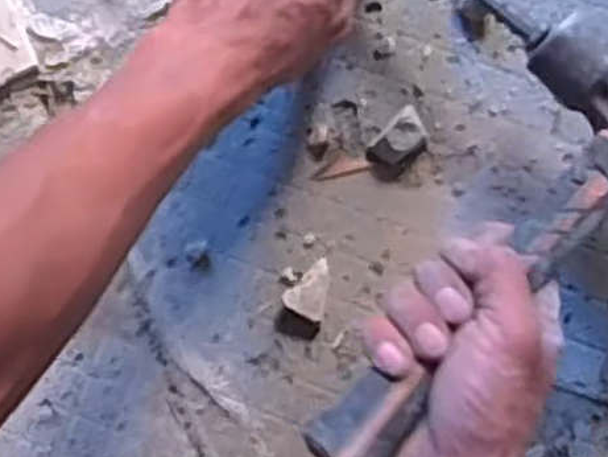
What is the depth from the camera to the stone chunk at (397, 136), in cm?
56.1
